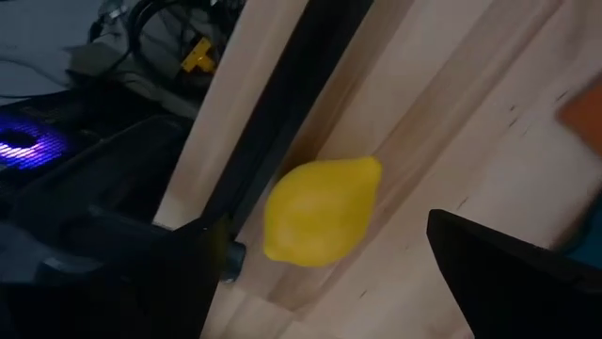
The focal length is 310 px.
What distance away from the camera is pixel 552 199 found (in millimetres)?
149

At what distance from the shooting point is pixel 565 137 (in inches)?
5.35

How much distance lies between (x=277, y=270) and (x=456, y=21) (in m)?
0.149

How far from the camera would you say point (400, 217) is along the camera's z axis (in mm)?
157

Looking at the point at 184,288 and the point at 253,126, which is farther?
the point at 253,126

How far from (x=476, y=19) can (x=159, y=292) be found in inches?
5.55

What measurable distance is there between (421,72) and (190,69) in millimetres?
916

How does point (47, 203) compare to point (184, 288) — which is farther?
point (47, 203)

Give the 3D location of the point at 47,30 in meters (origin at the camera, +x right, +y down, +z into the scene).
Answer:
(-0.766, -0.425, 0.903)

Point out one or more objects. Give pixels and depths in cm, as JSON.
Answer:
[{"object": "purple glow", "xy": [23, 152], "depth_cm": 48.2}, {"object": "lemon", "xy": [320, 209], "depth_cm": 11.8}]

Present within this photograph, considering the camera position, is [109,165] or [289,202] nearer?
[289,202]

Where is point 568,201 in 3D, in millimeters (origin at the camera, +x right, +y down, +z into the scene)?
(131, 14, 149)

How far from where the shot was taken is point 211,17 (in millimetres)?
832

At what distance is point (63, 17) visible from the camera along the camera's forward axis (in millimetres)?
887

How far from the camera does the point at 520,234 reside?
158mm

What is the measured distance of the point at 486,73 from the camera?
4.97 inches

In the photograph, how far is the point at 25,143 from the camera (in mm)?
497

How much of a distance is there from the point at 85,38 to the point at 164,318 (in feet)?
3.731
